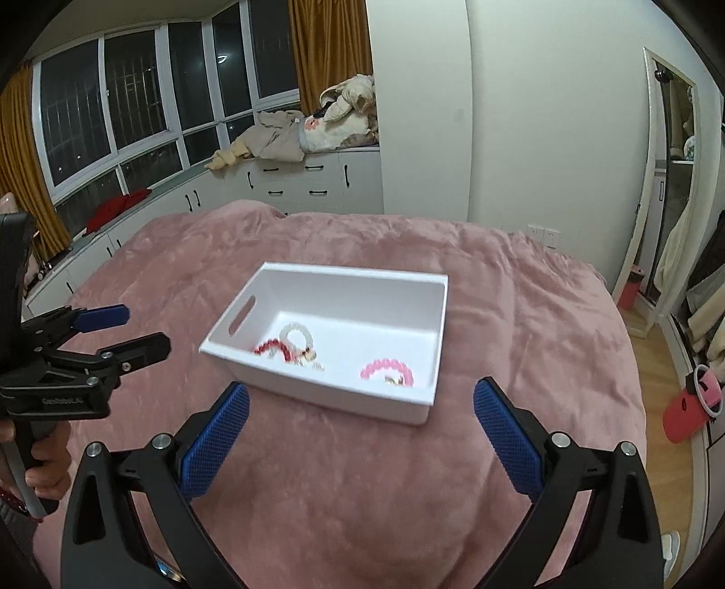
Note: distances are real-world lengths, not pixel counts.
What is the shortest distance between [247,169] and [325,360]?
6.018ft

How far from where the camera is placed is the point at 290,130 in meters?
1.45

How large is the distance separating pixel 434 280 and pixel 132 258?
1004 mm

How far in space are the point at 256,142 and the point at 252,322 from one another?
5.310 ft

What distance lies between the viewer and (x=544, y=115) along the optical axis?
710 mm

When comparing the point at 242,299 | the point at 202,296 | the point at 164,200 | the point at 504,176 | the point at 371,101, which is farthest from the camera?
the point at 164,200

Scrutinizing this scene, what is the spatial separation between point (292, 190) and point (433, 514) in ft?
6.09

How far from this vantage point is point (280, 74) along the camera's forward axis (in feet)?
5.48

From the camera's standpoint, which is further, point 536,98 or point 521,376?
point 536,98

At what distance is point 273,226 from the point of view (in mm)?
721

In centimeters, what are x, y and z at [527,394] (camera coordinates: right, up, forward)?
(20.7, -11.7, 29.2)

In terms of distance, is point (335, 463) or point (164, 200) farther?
point (164, 200)

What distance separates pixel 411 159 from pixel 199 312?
37.53 inches

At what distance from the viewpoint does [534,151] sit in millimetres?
823

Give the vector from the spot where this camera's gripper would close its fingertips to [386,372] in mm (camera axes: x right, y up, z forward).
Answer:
(32, -60, 241)

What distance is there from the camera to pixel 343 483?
256 millimetres

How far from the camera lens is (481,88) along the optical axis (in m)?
0.74

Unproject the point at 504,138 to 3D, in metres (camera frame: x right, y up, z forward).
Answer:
(0.554, 0.636, 0.845)

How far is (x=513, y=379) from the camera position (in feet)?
1.04

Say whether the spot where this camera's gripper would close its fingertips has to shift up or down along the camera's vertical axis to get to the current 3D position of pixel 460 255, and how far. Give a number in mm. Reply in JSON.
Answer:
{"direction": "up", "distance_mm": 128}

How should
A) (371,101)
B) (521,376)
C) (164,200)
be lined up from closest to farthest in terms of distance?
(521,376) < (371,101) < (164,200)

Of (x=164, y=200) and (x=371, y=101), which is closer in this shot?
(x=371, y=101)

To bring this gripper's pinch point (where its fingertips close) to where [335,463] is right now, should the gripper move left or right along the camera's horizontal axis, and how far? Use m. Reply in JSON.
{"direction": "left", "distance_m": 0.031}

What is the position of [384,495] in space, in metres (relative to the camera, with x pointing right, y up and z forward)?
(0.022, -0.202, 0.238)

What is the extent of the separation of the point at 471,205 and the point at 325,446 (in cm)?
111.0

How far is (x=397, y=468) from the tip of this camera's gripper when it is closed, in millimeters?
200

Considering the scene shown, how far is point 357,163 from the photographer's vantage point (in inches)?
56.10
